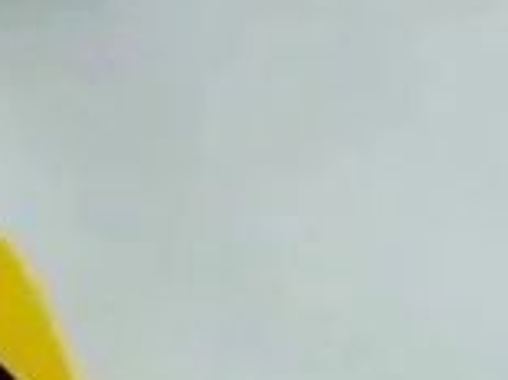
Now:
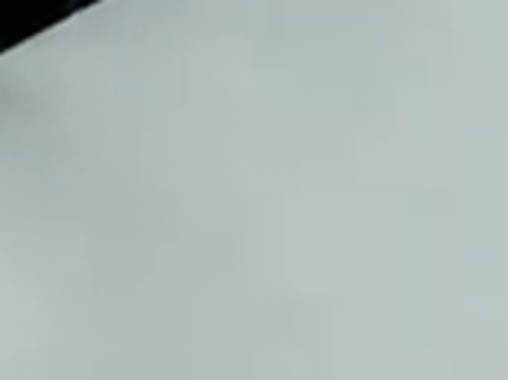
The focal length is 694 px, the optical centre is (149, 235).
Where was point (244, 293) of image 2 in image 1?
[259, 209]
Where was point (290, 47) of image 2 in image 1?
out of view
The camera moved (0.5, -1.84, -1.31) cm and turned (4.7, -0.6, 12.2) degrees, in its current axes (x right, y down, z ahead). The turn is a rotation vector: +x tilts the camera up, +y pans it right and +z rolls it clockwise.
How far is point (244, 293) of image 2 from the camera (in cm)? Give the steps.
Match in image 1: (259, 209)
Lens distortion: small
With the camera's turn undone = (259, 209) rotated by (-4.7, 0.6, -12.2) degrees = (264, 242)
Parallax in y = 242 − 293 = -51 px
Pixels from centre = 242 − 235 = 7 px
Depth = (focal length × move down − pixels from centre × move ahead) ÷ parallax = (694 × (-1.84) − 7 × (-1.31)) ÷ (-51) = (-1276.96 − (-9.17)) ÷ (-51) = -1267.79 ÷ (-51) = 24.9 cm
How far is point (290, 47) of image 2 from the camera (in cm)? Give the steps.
Match in image 1: out of view, so can't triangulate
Depth by eye ≈ 41.8 cm
